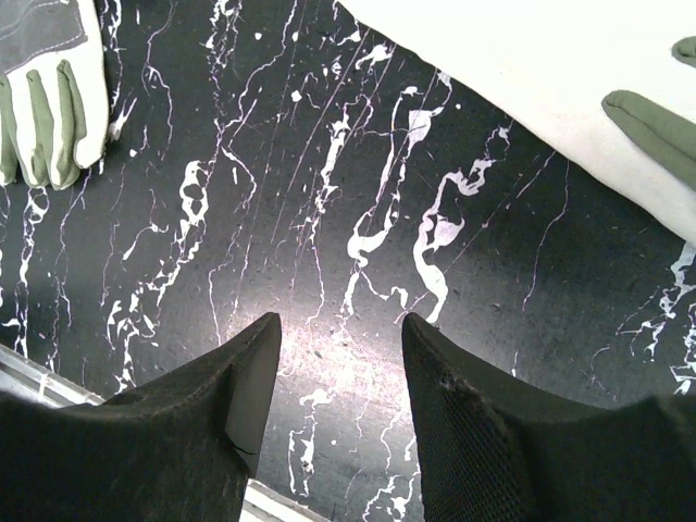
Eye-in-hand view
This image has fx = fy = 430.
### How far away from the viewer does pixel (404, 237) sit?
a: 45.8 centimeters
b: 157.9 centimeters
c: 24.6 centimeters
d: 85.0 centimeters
c

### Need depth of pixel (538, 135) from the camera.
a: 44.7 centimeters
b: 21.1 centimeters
b

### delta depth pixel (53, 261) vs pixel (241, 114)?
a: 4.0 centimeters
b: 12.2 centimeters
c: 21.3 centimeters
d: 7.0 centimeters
d

